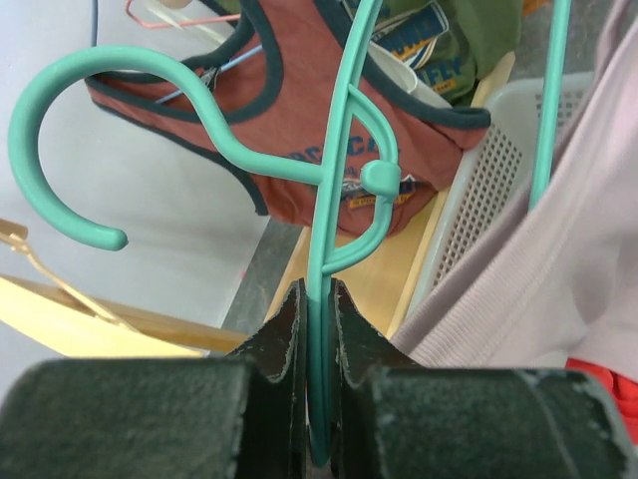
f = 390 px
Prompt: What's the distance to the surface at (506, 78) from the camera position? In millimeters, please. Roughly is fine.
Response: 587 millimetres

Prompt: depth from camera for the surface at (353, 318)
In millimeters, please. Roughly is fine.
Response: 102 millimetres

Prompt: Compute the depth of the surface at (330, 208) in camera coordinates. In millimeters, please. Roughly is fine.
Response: 124 millimetres

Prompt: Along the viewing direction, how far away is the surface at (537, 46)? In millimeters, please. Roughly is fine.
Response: 582 millimetres

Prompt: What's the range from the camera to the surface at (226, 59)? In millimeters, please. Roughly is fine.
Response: 356 millimetres

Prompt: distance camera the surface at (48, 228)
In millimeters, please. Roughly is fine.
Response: 562 millimetres

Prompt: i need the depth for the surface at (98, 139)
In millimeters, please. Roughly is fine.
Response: 583 millimetres

